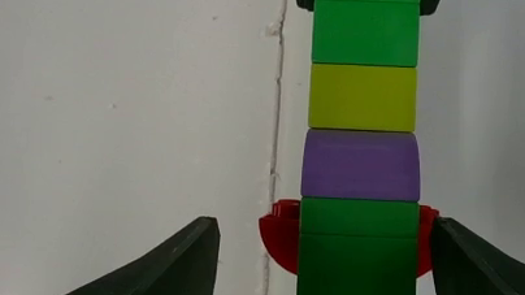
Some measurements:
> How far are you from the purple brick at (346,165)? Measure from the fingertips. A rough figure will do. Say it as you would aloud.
One inch
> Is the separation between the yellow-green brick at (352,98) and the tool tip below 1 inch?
No
